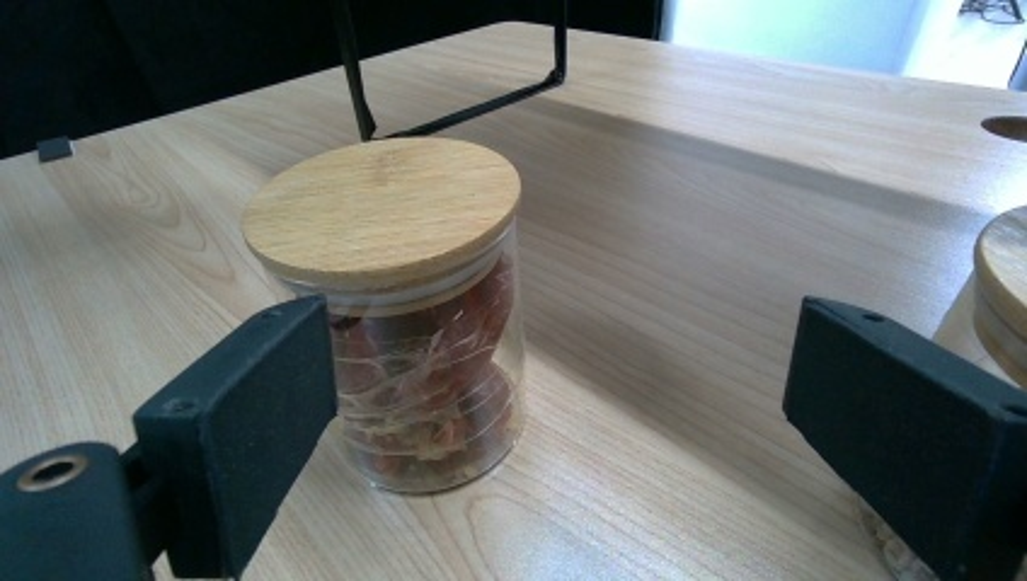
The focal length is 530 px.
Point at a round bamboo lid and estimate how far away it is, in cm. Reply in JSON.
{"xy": [383, 211], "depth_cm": 12.2}
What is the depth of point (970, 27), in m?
2.809
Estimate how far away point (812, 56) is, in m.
1.568
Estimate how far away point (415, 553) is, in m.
0.144
